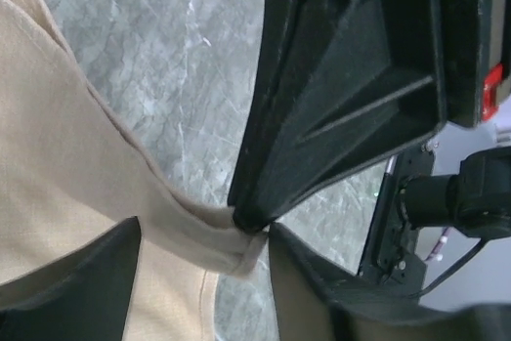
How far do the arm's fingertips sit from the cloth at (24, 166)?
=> Approx. 5.7 in.
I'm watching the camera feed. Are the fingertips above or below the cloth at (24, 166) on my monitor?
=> Below.
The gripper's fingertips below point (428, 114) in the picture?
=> Yes.
